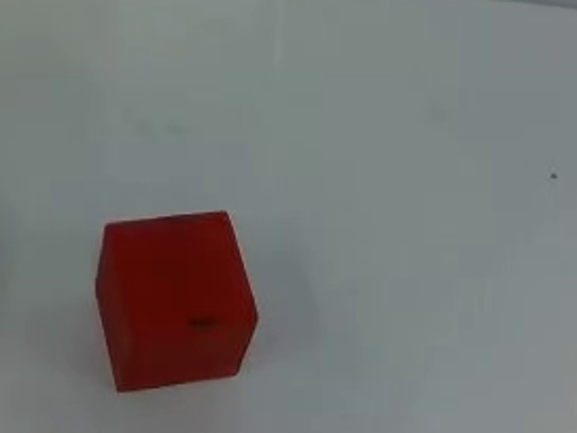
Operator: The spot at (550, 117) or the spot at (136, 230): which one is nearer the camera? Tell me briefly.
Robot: Closer: the spot at (136, 230)
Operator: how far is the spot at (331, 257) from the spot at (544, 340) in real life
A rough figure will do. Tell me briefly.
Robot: 9cm
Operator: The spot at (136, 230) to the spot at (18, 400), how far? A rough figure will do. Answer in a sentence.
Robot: My estimate is 8cm.
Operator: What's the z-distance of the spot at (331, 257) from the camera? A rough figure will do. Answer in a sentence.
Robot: The spot at (331, 257) sits about 57cm away.
